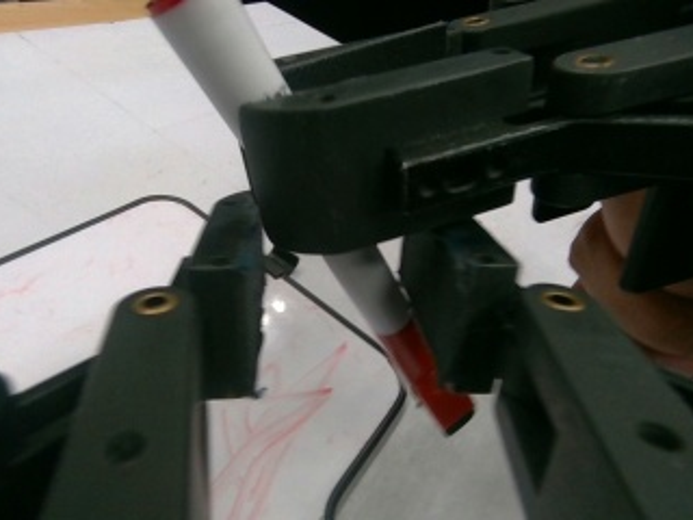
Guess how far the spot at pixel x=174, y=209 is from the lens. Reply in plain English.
It's about 0.235 meters away.

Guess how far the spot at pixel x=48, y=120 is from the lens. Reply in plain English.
It's about 0.260 meters away.

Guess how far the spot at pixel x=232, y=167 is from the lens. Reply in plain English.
It's about 0.283 meters away.

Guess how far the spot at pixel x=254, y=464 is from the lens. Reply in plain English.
It's about 0.157 meters away.

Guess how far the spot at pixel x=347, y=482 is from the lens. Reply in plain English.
It's about 0.164 meters away.

